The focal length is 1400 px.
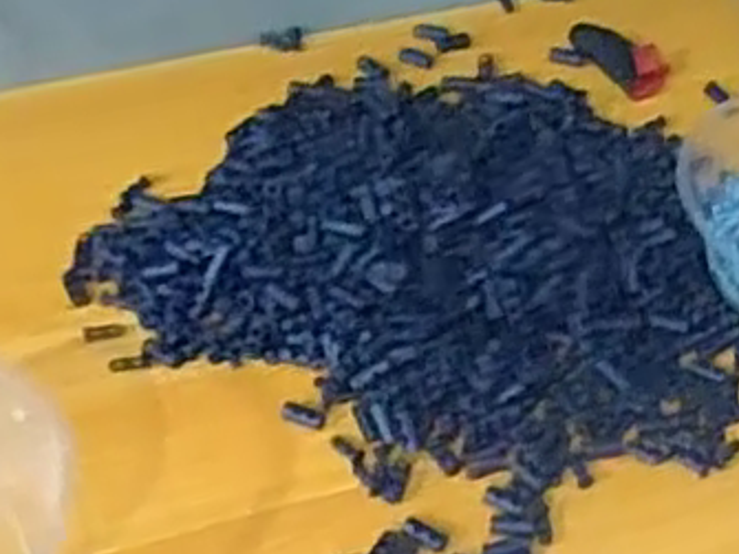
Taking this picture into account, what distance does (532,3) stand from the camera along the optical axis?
0.774 m

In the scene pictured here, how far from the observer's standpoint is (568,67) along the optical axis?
731mm

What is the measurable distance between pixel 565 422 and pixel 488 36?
0.260m

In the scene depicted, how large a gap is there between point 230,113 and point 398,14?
12.2 cm

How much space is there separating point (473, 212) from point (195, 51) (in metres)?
0.216

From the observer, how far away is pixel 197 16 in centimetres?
76.5

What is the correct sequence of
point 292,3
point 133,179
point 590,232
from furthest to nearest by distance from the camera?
point 292,3, point 133,179, point 590,232

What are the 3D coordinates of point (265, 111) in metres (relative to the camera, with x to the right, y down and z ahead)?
(-0.049, -0.081, 0.715)

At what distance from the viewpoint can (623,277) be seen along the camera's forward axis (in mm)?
619

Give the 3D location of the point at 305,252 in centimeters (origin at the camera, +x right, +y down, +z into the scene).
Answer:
(-2.6, -1.0, 62.2)

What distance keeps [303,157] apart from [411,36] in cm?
12.9

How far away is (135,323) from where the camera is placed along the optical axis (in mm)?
638

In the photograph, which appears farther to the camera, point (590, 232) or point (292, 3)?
point (292, 3)

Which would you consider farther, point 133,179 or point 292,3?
point 292,3

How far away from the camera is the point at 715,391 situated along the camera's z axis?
585 mm

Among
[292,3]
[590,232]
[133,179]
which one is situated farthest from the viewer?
[292,3]

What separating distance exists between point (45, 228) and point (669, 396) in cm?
30.1

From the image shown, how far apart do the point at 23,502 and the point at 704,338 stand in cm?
28.9

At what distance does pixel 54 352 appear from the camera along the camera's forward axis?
63.1 cm

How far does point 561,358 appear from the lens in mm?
597

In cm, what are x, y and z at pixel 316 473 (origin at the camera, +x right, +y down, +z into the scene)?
(-2.1, 8.1, 58.2)

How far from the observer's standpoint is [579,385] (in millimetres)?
590
